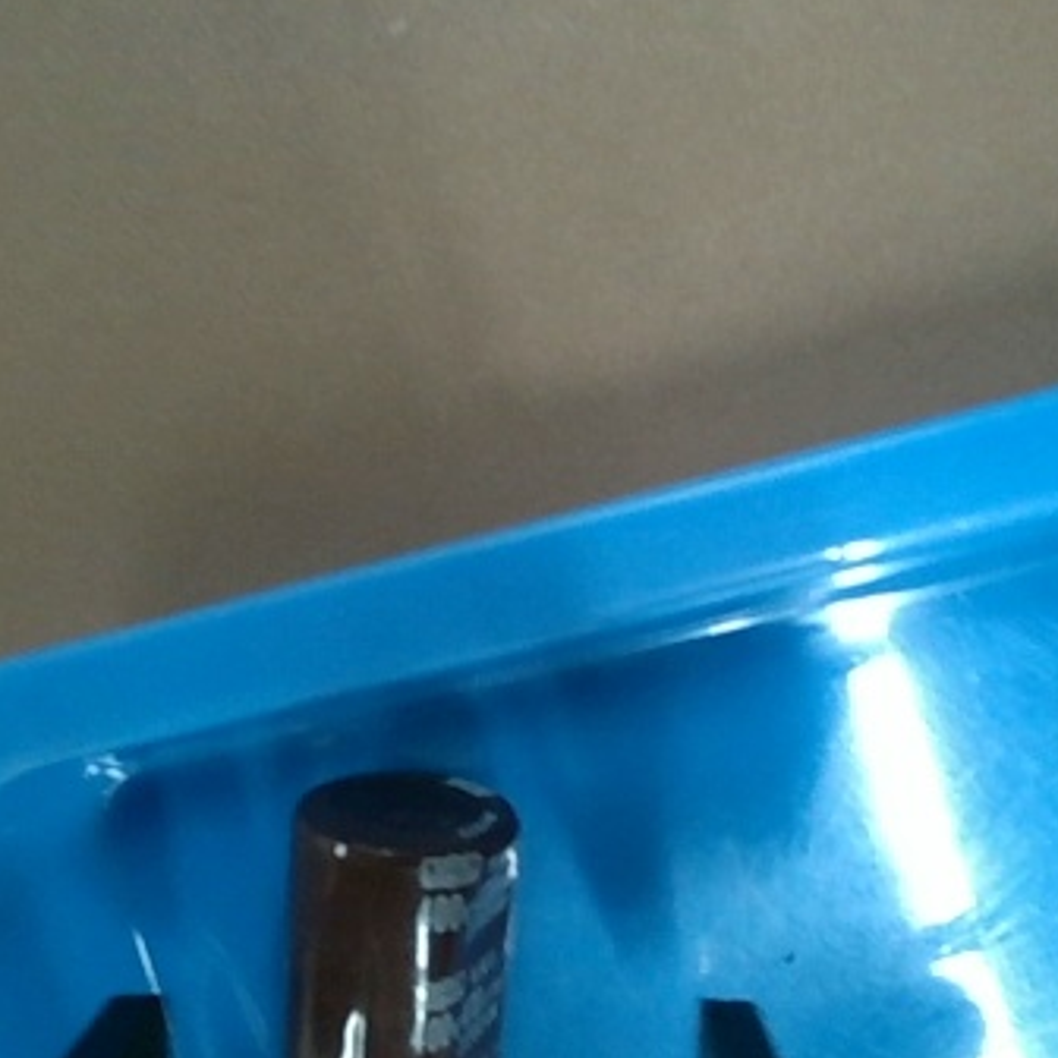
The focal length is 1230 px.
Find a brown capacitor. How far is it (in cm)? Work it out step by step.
Location: (407, 1024)
Edge pixels: (288, 1022), (502, 1026)
Apparent span = sqrt((502 - 288)^2 + (1026 - 1022)^2) = 214 px
Physical span ≈ 2.8 cm
Distance from the camera = focal length * physical span / apparent span = 1230 * 2.8 / 214 = 16.1 cm
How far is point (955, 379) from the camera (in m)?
0.159
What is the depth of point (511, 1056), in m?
0.184
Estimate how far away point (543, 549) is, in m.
0.136
